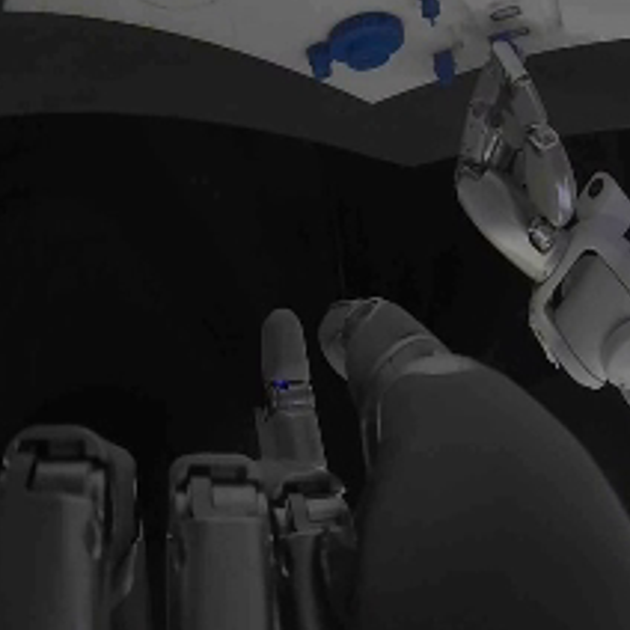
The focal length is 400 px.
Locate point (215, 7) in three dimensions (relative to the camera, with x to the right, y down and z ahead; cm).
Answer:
(-7.0, -16.7, 24.4)

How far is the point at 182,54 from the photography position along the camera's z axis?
0.294 m

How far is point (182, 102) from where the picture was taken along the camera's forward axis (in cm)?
37.6

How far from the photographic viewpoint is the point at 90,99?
12.25 inches

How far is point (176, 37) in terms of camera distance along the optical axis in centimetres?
26.8

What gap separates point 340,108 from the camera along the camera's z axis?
49.6 centimetres

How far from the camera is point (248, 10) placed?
25.6 cm

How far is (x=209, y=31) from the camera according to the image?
0.269 meters

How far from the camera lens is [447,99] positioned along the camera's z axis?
0.501 metres

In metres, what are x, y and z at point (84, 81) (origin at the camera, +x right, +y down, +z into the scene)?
(-0.185, -0.156, 0.282)

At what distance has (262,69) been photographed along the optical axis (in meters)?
0.354

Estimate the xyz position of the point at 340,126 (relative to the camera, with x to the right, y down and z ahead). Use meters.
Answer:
(0.032, -0.217, 0.557)

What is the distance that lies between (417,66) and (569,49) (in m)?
0.157

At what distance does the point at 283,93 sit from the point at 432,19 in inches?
7.68
